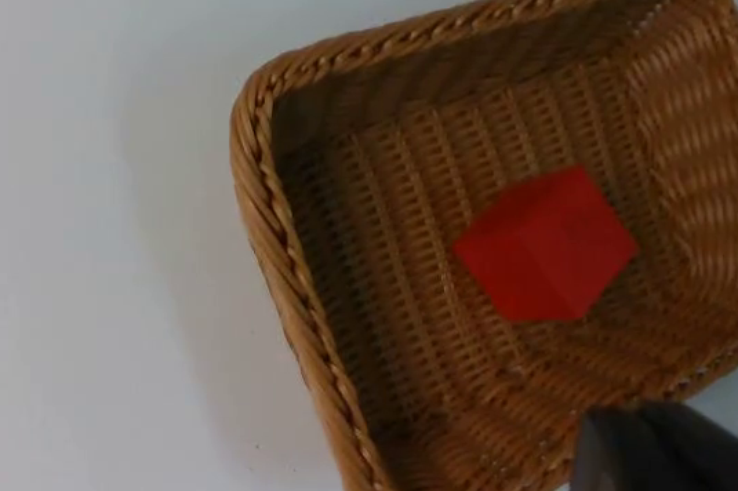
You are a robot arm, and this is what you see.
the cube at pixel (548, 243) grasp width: 6.7 cm
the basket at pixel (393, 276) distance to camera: 38.6 cm
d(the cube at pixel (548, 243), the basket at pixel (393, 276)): 7.0 cm
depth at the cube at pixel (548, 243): 36.1 cm
